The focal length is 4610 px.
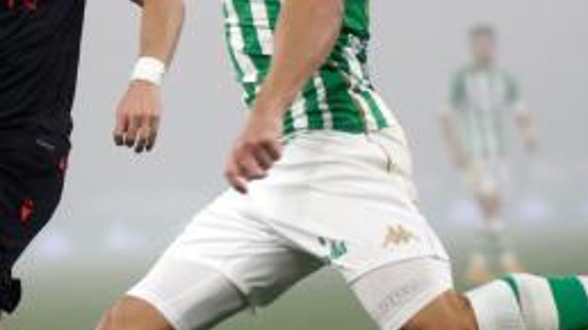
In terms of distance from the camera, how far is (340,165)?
10.6 m

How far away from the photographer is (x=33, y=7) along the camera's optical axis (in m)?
13.2

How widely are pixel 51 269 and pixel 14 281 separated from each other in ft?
196

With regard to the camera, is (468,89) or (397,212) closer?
(397,212)

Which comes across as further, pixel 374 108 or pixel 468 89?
pixel 468 89

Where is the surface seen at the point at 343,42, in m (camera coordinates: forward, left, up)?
(10.90, -0.12, 0.29)

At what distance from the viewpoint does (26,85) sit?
13059mm

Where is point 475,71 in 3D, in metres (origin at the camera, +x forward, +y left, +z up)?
(43.42, -1.70, 0.88)

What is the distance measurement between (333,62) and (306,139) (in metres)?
0.22

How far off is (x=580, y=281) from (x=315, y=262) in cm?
76

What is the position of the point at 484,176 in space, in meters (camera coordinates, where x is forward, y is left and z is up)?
(42.80, -1.76, -0.11)

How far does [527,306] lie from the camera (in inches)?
428

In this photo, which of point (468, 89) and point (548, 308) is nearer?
point (548, 308)

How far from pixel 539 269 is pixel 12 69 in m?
32.6

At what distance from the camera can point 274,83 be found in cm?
1010

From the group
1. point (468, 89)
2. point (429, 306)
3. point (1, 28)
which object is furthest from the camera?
point (468, 89)

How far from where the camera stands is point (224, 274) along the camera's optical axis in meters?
10.7

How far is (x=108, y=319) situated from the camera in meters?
10.9

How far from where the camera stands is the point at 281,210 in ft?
35.0

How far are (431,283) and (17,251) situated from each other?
2668 millimetres

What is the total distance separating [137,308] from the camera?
35.4 feet

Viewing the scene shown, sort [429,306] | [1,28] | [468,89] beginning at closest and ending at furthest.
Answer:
[429,306] < [1,28] < [468,89]

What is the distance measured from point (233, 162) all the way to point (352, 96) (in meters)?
0.99
